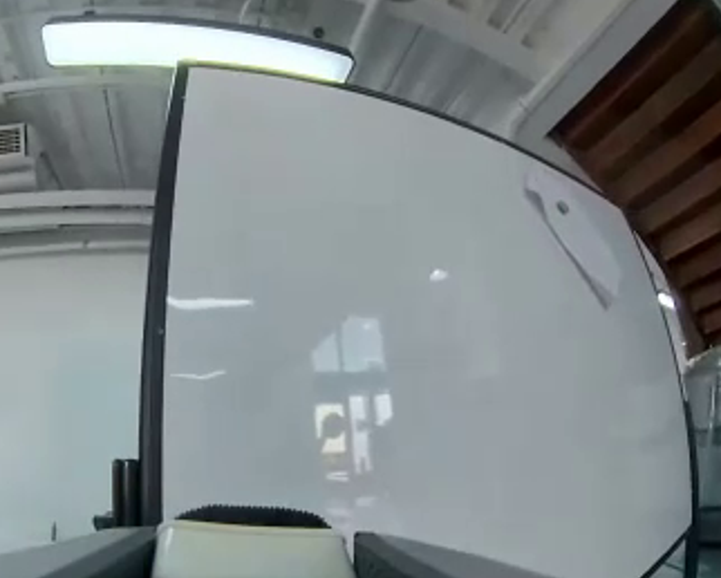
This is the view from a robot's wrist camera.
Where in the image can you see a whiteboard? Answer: (431,361)
